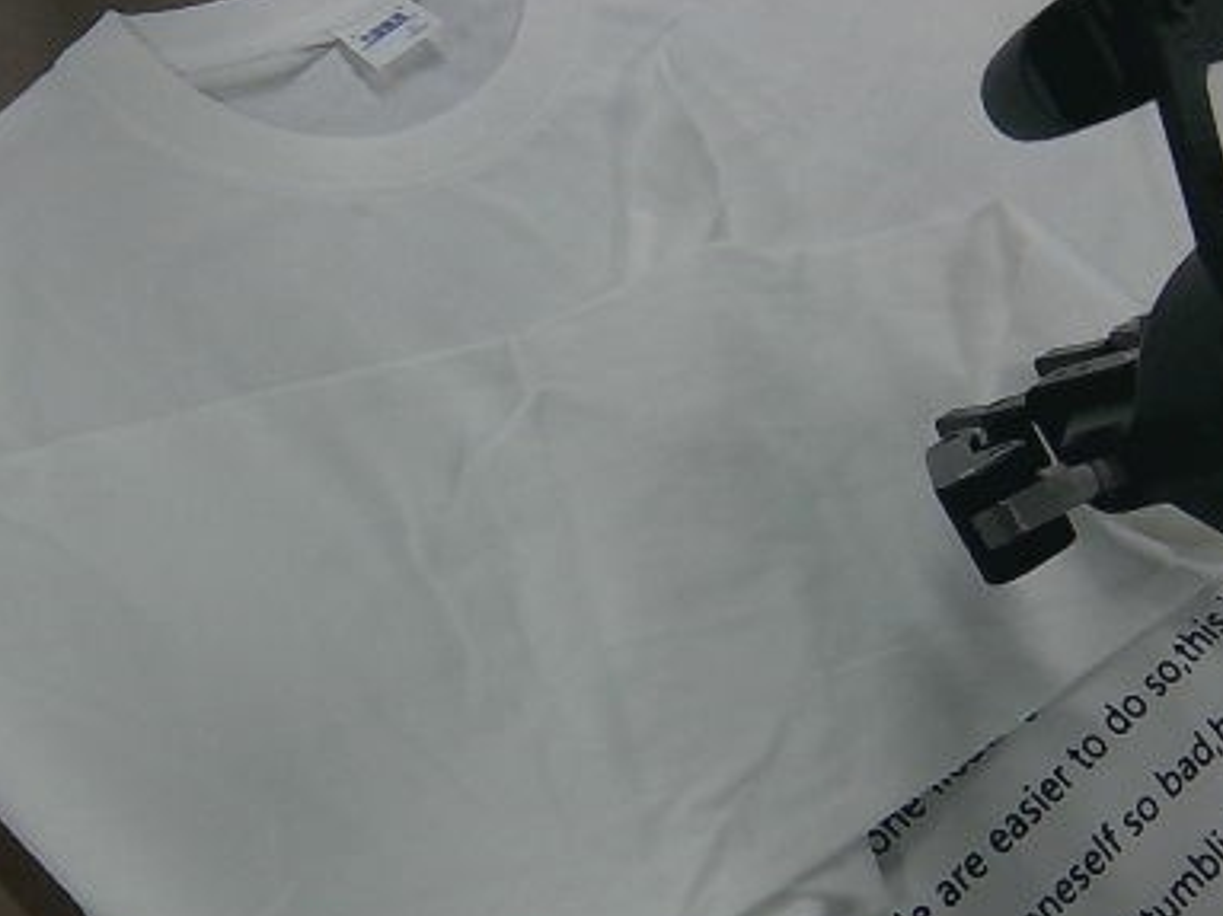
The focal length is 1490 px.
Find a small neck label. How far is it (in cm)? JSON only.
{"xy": [378, 39], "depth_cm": 50.2}
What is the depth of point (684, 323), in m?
0.470
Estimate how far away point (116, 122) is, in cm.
47.8
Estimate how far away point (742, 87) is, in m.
0.513
